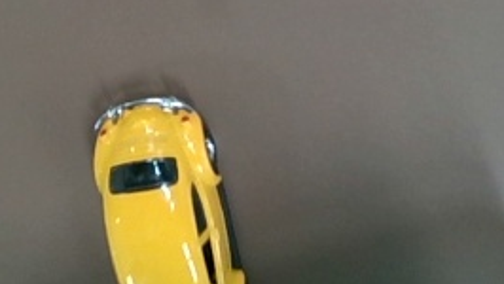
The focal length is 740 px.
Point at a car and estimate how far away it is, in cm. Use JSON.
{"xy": [180, 275], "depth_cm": 26.6}
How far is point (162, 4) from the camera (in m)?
0.29
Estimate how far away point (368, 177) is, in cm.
29.0
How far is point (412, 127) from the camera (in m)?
0.28
